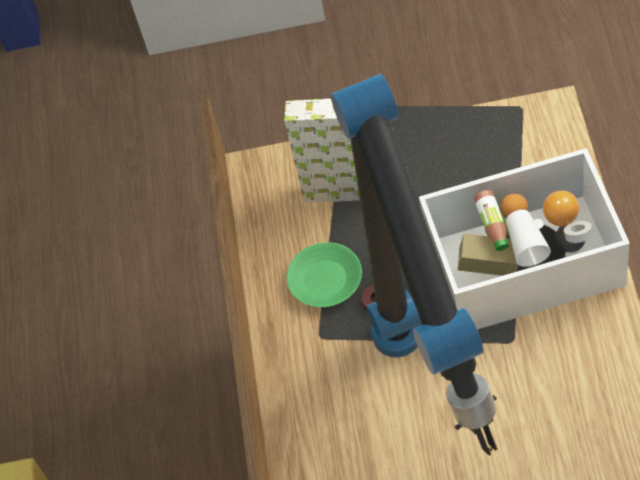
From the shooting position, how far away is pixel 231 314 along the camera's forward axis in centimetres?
324.7

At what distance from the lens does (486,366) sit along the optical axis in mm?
3325

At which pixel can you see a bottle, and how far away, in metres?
(491, 219), 3.336 metres

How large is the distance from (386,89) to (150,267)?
2.169m

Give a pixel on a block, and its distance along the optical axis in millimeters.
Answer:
(485, 256), 3341 millimeters

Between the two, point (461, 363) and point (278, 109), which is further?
point (278, 109)

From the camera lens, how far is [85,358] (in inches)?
177.36

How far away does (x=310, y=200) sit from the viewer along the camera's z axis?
3611 mm

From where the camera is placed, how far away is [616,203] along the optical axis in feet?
14.946

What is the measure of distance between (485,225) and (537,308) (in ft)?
0.704

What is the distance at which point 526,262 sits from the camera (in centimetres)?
332.8

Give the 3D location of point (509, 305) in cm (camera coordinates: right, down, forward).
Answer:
(40.5, 14.0, 332.9)

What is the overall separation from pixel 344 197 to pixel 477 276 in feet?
1.224

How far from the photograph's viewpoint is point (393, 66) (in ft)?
16.230

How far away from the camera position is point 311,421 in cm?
330.8

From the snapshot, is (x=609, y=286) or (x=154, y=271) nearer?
(x=609, y=286)

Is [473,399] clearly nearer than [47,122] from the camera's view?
Yes

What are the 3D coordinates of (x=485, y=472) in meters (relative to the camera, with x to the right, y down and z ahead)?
(0.339, 0.476, 3.192)

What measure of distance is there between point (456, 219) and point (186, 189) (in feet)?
4.934
